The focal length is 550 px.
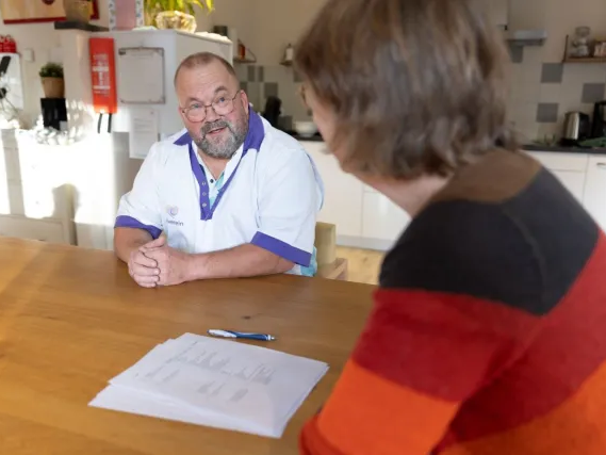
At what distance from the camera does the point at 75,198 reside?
3.53 meters

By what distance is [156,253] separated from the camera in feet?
3.97

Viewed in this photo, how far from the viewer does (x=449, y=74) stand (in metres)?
0.49

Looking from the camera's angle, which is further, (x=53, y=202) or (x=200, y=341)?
(x=53, y=202)

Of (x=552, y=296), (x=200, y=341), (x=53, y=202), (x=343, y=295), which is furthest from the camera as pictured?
(x=53, y=202)

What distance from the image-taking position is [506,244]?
44cm

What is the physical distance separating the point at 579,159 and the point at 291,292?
9.13ft

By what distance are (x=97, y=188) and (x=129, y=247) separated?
221cm

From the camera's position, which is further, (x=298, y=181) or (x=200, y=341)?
(x=298, y=181)

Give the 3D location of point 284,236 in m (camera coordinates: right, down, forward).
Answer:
(-0.05, 0.02, 1.43)

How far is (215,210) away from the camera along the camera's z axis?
5.08 ft

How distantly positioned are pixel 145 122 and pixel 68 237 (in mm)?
1098

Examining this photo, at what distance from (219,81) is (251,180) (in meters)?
0.30

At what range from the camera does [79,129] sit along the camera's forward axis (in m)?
3.36

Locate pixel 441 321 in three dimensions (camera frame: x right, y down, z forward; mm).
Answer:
(110, 74, 438)

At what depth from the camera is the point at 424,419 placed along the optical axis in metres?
0.45

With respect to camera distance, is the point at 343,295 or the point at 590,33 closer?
the point at 343,295

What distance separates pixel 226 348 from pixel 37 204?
3.20 meters

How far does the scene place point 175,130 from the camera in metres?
3.04

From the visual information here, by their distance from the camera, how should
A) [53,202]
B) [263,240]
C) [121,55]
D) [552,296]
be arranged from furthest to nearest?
[53,202] → [121,55] → [263,240] → [552,296]

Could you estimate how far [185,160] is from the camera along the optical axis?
1.60 m

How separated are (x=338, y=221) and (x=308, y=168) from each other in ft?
8.14

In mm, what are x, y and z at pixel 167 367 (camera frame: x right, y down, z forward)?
(-207, 214, 844)
